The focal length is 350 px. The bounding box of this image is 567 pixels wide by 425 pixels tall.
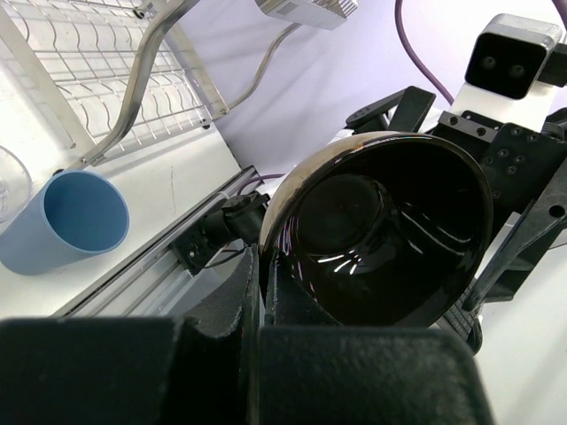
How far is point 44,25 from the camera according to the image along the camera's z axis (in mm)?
518

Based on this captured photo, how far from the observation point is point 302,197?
0.126m

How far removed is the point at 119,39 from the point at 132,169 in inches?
10.60

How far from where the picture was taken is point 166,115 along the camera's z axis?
0.661 m

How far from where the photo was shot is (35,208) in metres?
0.305

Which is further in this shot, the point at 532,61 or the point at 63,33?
the point at 63,33

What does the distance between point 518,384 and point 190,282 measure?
41.07 inches

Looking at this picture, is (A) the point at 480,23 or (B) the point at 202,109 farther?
(B) the point at 202,109

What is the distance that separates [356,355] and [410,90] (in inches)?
9.83

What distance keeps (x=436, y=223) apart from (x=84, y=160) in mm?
417

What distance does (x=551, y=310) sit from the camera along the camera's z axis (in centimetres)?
89.7

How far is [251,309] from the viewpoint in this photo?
85mm

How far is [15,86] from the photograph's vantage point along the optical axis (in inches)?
17.62

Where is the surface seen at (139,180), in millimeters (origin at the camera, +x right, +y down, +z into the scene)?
(-235, -57, 568)

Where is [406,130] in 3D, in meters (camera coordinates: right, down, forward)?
(0.087, -0.059, 0.243)

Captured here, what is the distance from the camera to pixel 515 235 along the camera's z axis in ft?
0.638

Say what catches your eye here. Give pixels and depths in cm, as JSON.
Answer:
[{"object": "light blue tumbler", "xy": [70, 221], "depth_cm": 40.1}]

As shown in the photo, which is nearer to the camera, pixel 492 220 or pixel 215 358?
pixel 215 358
